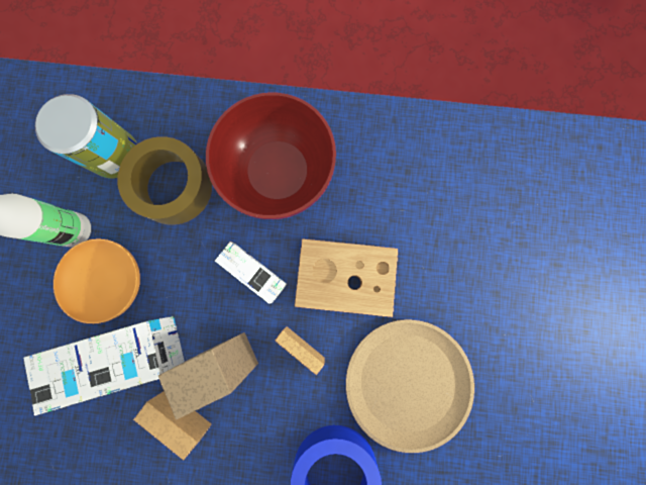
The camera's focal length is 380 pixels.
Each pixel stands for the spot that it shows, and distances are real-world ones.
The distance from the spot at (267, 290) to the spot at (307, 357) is 0.100m.
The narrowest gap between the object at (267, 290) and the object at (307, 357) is 0.039m.
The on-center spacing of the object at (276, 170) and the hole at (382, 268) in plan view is 0.205m.
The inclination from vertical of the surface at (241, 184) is 46°.
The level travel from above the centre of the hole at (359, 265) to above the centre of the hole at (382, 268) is 0.032m.
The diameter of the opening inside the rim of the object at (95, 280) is 0.109m.
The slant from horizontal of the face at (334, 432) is 90°.
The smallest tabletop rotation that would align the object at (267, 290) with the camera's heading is 48°.
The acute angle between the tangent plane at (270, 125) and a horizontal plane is 49°.
